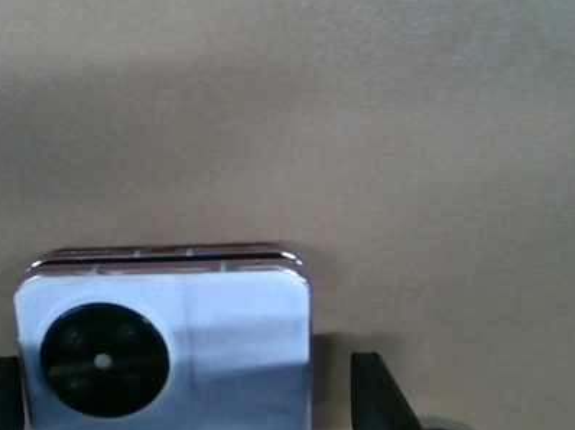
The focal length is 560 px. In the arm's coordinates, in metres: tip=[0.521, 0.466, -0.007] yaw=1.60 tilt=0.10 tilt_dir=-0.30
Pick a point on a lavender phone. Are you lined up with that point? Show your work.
Lavender phone: at (166, 354)
Where the gripper would land: (187, 364)
Gap right in the image ≈ -0.002 m
Gap up in the image ≈ 0.019 m
Image right, in the arm's axes = (cos(yaw), sin(yaw)) = (cos(1.60), sin(1.60)) = (-0.029, 1.000)
Image up, in the arm's axes = (-sin(yaw), cos(yaw)) = (-1.000, -0.029)
Move = gap right × image right + gap up × image up = -0.002 × (-0.029, 1.000) + 0.019 × (-1.000, -0.029) = (-0.019, -0.003) m
New position = tip + move = (0.521, 0.466) + (-0.019, -0.003) = (0.502, 0.463) m
Distance to move = √((-0.019)² + (-0.003)²) = 0.019 m
Lined up (within 0.02 m)? 0.019 < 0.02, so yes
